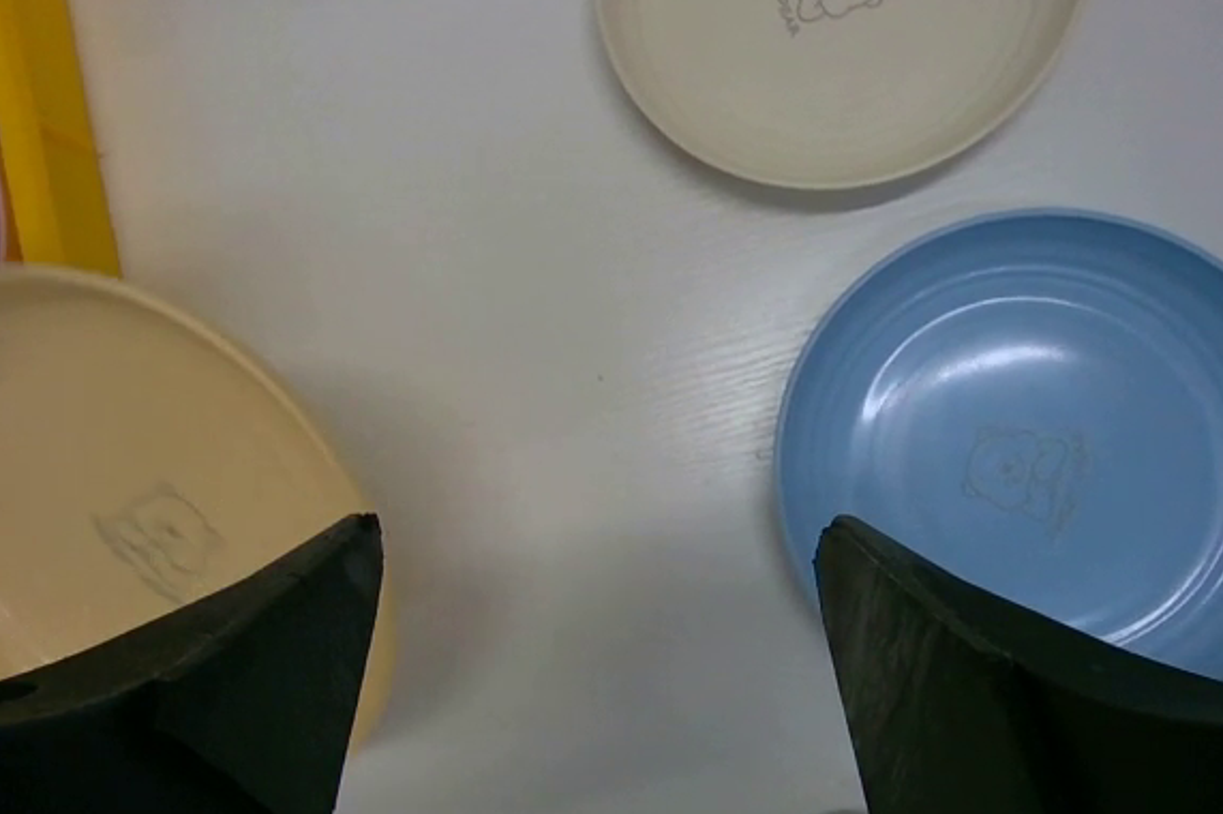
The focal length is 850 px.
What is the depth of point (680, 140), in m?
0.351
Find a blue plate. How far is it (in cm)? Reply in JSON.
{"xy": [1042, 393], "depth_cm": 33.4}
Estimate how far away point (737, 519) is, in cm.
35.7
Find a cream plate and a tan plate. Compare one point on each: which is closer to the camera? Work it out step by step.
Cream plate: pixel (814, 35), depth ≈ 35.9 cm
Tan plate: pixel (114, 463), depth ≈ 28.3 cm
Depths: 28.3 < 35.9
Closer: tan plate
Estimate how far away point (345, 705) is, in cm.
12.7
